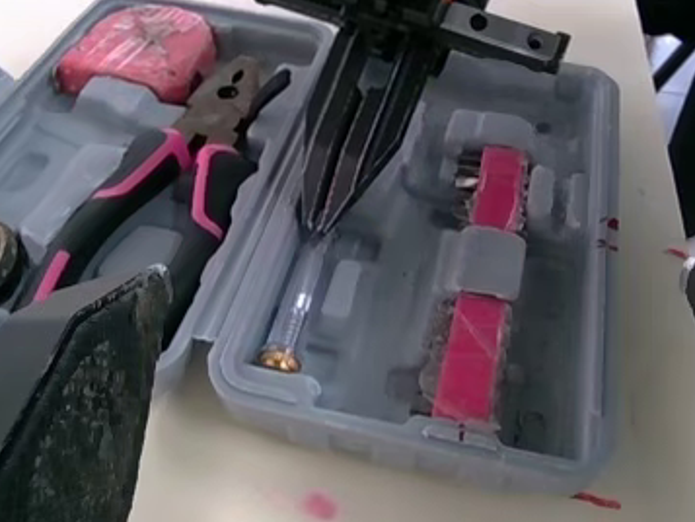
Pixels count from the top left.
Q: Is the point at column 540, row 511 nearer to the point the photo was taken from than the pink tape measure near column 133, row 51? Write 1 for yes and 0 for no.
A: 1
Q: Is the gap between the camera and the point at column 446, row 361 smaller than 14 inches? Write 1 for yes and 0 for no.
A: 1
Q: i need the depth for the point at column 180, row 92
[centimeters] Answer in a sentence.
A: In camera coordinates, the point at column 180, row 92 has a depth of 31 centimeters.
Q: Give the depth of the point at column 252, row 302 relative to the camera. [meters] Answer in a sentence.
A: From the viewpoint of this photo, the point at column 252, row 302 is 0.24 meters away.
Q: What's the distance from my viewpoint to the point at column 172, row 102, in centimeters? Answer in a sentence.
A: In camera coordinates, the point at column 172, row 102 has a depth of 31 centimeters.
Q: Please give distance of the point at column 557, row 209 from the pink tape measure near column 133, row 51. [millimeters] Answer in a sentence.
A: Between the point at column 557, row 209 and the pink tape measure near column 133, row 51, the distance is 183 millimeters.
